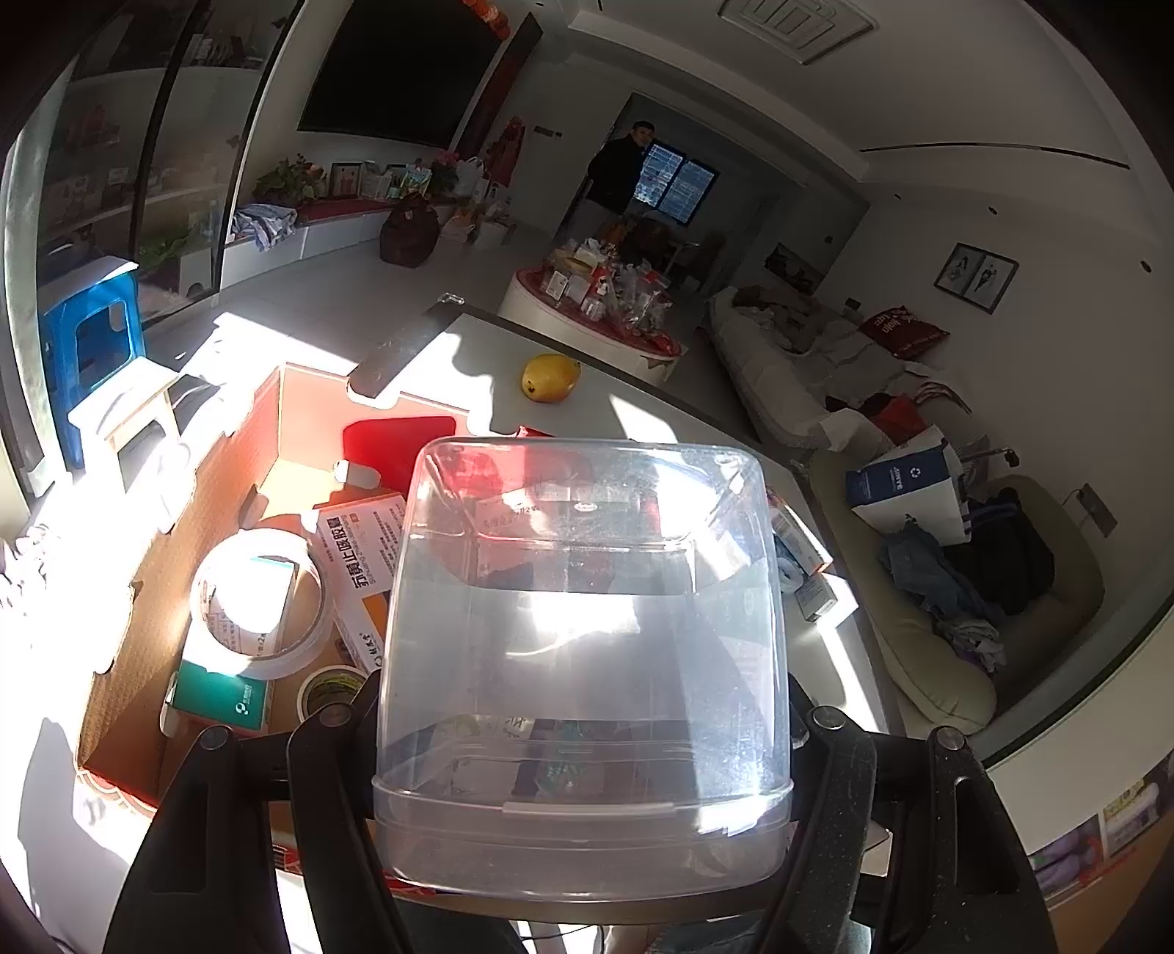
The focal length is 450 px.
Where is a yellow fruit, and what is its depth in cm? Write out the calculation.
Position in the image: (550, 378)
Endpoints: (524, 365), (572, 389)
Size in pixels = sqrt((572 - 524)^2 + (389 - 365)^2) = 54 px
Real size ≈ 6.5 cm
Depth = focal length * real size / size in pixels = 450 * 6.5 / 54 = 54.2 cm
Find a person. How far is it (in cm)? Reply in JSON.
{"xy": [624, 176], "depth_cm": 271.1}
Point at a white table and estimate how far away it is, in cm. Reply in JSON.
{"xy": [477, 359], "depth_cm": 55.5}
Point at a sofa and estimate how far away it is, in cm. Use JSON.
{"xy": [887, 620], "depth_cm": 79.4}
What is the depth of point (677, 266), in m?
5.32
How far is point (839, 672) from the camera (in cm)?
43.0
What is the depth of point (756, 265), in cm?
444.1
